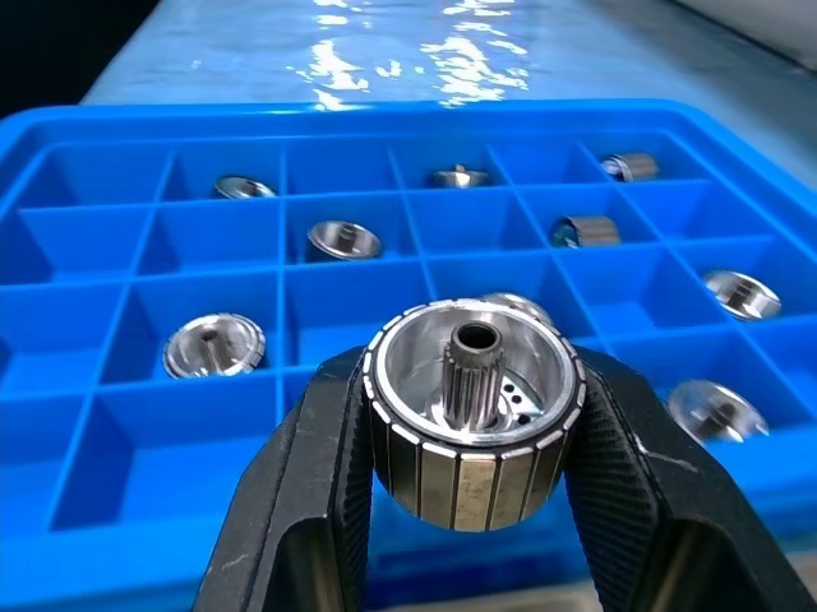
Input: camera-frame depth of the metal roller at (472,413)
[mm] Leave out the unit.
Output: 79
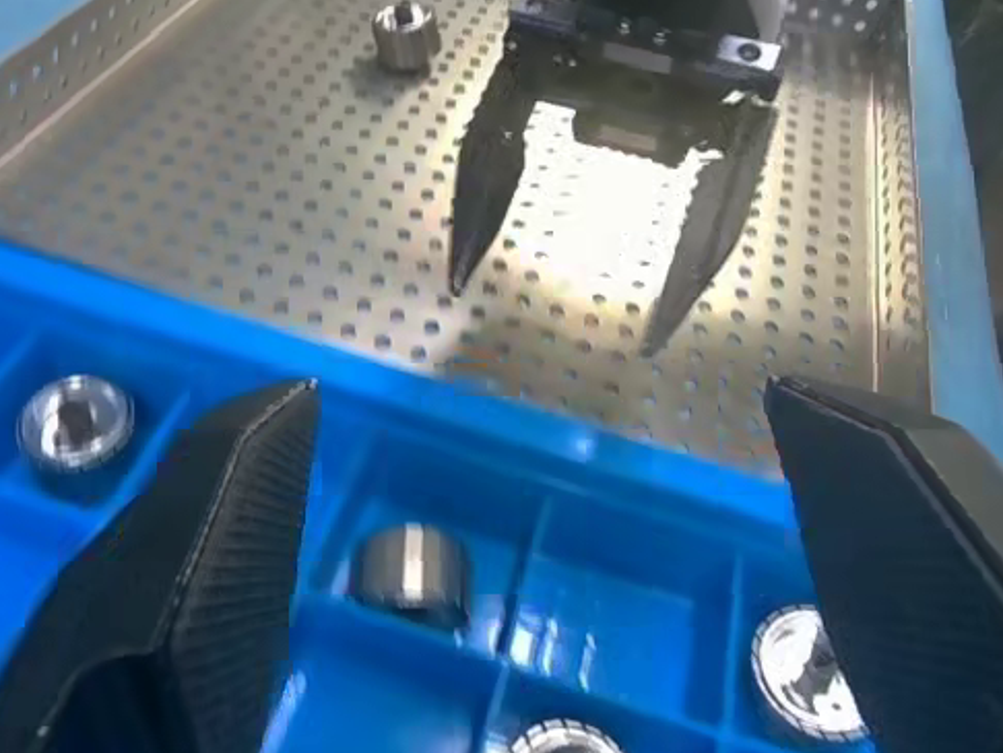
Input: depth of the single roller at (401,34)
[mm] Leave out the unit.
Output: 415
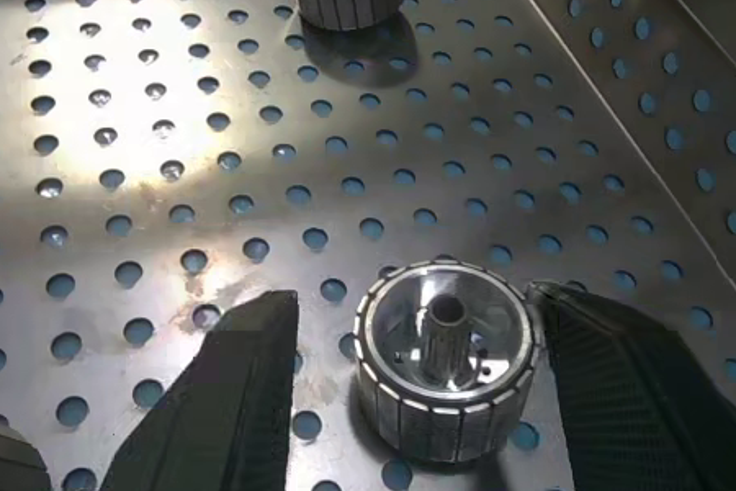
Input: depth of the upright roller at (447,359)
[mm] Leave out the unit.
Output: 121
